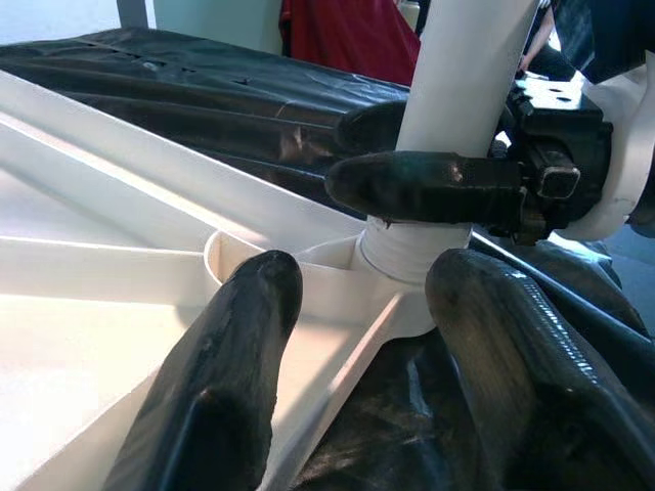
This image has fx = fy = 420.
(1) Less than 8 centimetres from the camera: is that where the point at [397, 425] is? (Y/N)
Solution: N
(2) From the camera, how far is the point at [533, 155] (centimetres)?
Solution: 14.3 centimetres
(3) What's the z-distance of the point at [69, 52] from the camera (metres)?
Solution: 0.484 metres
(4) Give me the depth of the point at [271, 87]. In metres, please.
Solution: 0.486 metres
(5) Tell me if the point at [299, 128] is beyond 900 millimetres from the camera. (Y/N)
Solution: N
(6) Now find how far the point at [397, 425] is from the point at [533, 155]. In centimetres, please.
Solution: 11.1 centimetres
